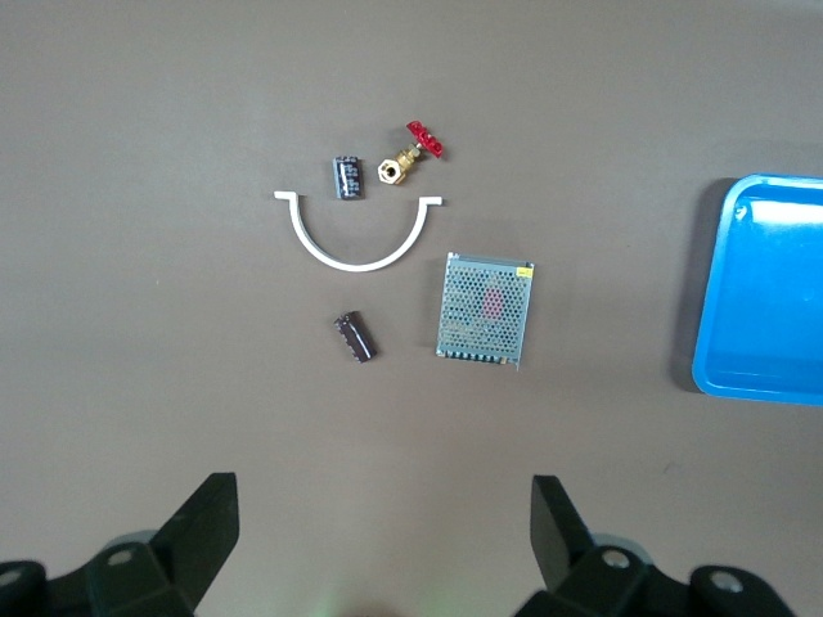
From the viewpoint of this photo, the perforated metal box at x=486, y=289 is 583 mm away.
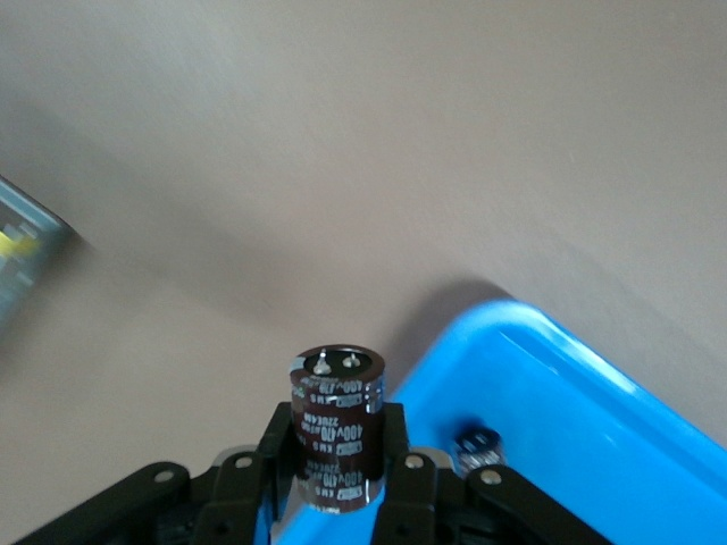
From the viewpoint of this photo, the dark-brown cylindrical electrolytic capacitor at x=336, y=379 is 127 mm away.
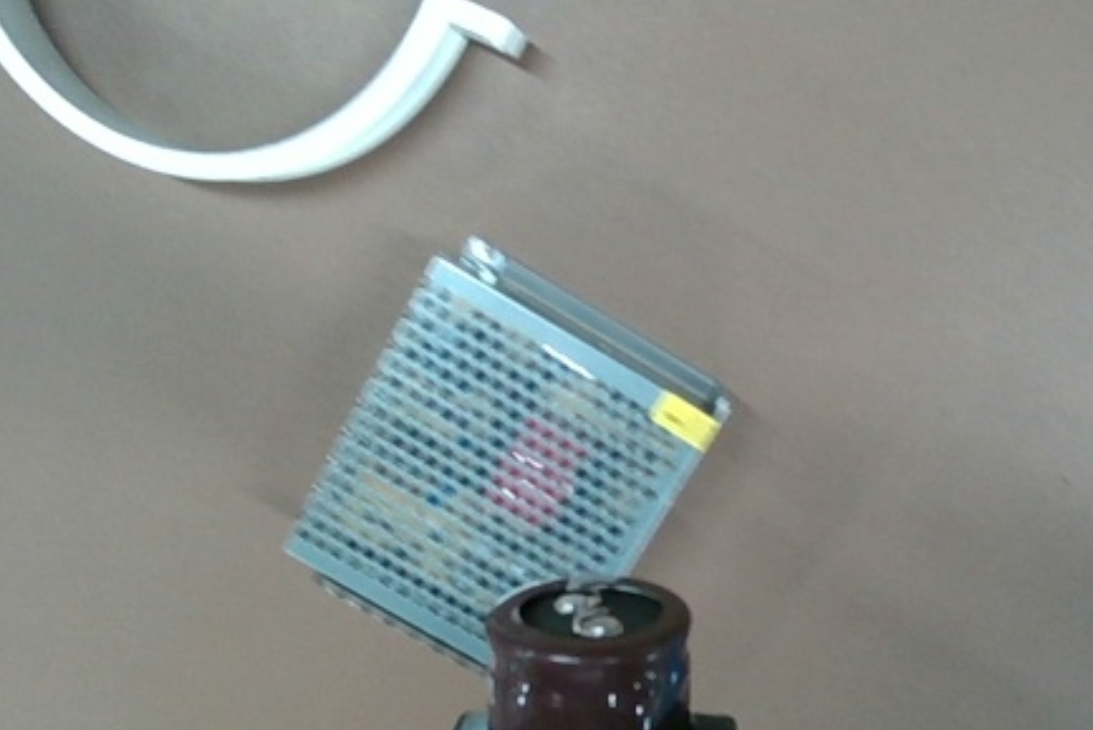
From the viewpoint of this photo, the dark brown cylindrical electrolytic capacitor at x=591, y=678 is 134 mm away.
